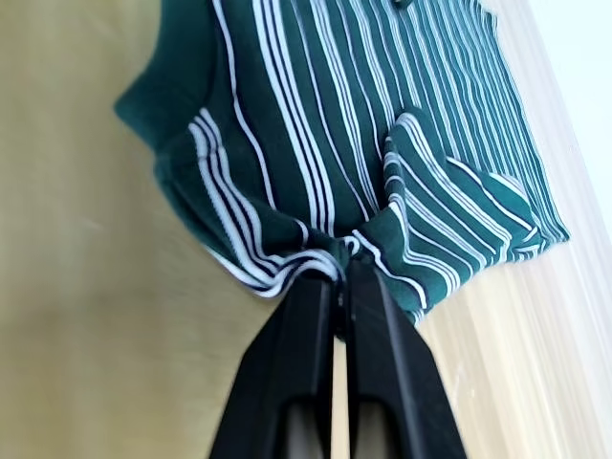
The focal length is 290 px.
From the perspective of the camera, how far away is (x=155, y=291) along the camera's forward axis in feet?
0.328

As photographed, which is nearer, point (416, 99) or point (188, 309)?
point (188, 309)

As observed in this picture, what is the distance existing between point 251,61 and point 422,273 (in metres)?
0.141

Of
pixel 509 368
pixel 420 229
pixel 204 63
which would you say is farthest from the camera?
pixel 509 368

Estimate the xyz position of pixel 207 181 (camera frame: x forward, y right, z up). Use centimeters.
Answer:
(11.2, -4.0, 2.5)

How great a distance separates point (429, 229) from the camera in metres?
0.185

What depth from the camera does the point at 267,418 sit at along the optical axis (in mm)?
53

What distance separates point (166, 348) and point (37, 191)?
0.207 feet

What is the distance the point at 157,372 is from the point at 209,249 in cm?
4.4

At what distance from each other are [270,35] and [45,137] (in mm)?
110

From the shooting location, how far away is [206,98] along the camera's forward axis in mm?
125

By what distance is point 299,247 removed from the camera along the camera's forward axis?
0.115 meters

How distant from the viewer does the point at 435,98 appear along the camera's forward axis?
0.756 feet

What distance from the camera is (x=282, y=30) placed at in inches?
6.00

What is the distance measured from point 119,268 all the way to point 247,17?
5.26 inches

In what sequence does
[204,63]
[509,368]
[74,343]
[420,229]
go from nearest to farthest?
1. [74,343]
2. [204,63]
3. [420,229]
4. [509,368]

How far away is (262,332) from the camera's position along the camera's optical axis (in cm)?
6.5

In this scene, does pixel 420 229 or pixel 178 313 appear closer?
pixel 178 313

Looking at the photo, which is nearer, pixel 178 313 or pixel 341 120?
pixel 178 313

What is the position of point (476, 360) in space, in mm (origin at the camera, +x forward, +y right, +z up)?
(218, 124, -86)

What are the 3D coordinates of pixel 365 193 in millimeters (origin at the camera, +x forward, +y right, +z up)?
(158, 30, 28)

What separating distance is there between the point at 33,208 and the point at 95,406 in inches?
2.44

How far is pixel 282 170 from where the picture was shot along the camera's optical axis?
0.450 ft
